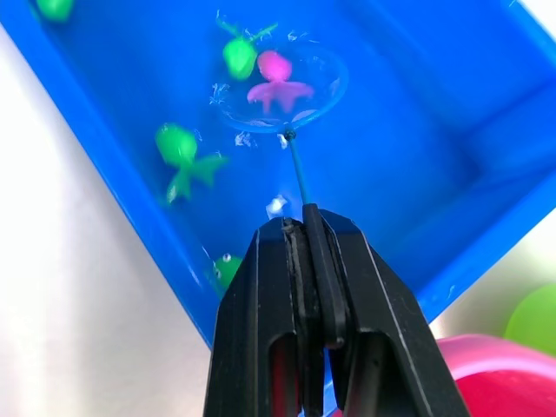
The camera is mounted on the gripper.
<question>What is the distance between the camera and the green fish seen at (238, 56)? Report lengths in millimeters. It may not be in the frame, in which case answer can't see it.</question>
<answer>approximately 175mm</answer>
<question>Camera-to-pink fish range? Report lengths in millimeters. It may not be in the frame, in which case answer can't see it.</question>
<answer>approximately 184mm</answer>
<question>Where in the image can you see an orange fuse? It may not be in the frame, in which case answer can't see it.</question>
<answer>can't see it</answer>
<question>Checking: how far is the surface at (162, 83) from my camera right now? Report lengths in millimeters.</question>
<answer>approximately 179mm</answer>
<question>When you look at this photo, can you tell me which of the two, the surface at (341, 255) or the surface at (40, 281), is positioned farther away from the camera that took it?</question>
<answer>the surface at (40, 281)</answer>
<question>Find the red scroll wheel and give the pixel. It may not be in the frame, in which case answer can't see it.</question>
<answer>can't see it</answer>
